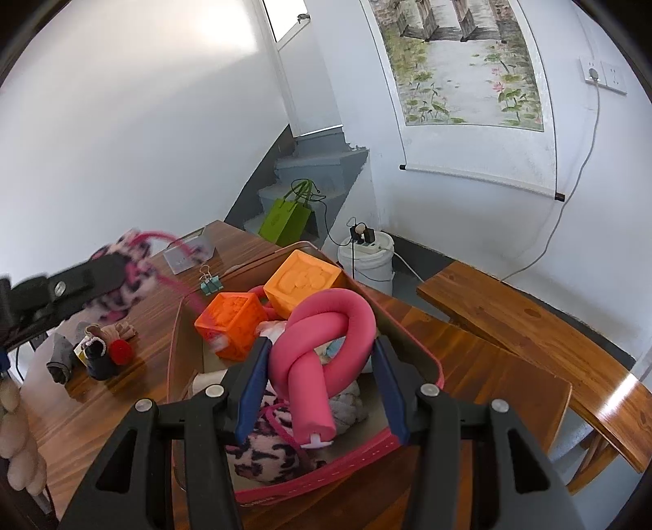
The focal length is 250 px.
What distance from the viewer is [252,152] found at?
177.3cm

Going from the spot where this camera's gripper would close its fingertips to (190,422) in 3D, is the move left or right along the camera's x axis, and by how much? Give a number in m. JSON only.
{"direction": "left", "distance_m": 0.039}

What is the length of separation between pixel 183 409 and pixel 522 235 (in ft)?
3.527

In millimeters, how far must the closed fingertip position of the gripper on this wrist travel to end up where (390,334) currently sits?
62

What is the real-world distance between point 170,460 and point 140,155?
1.987 meters

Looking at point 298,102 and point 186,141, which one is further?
point 298,102

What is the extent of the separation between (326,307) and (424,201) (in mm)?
1166

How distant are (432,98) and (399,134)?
275 millimetres

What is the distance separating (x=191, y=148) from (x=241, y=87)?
636mm

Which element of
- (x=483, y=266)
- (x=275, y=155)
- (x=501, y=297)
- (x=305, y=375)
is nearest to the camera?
(x=305, y=375)

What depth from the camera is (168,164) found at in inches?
56.95

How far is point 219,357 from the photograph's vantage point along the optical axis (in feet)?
0.817

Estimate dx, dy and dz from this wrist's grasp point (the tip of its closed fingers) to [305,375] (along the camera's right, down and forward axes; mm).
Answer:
(-7, 3, -33)

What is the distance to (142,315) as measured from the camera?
1.283 ft

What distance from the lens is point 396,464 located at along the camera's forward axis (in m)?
0.127

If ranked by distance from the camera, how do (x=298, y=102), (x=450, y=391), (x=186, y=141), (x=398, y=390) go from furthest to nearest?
(x=298, y=102)
(x=186, y=141)
(x=450, y=391)
(x=398, y=390)

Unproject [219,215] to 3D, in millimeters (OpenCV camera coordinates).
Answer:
(-795, -491, 1823)

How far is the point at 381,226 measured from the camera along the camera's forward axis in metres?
1.509

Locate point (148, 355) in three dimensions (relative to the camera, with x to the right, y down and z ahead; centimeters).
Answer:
(-24.8, 11.2, 28.8)

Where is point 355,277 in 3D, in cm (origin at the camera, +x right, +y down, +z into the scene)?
(17.6, -0.4, 124.3)

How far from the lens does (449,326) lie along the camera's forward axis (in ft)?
0.683

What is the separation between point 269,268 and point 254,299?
81 mm

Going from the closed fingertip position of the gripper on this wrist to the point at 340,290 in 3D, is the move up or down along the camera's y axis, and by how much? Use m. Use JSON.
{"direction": "up", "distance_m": 0.030}

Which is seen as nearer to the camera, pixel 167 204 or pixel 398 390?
pixel 398 390

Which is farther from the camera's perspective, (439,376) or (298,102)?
(298,102)

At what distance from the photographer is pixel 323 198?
1.280 m

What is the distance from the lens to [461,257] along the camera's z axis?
106.8 centimetres
